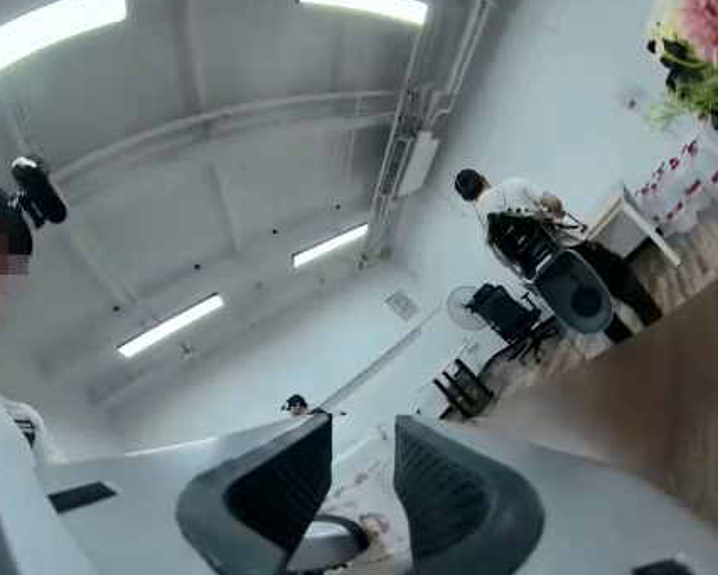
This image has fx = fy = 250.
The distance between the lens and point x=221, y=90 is one hundred sixty-eight centimetres.
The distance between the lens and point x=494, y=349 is three hundred ninety-eight centimetres.
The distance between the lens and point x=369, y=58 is two hundred twenty-two centimetres.
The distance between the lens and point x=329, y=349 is three hundred eighty-two centimetres.
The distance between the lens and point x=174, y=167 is one hundred seventy-three centimetres.
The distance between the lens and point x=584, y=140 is one hundred eighty centimetres.
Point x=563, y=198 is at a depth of two hundred twenty-five centimetres.
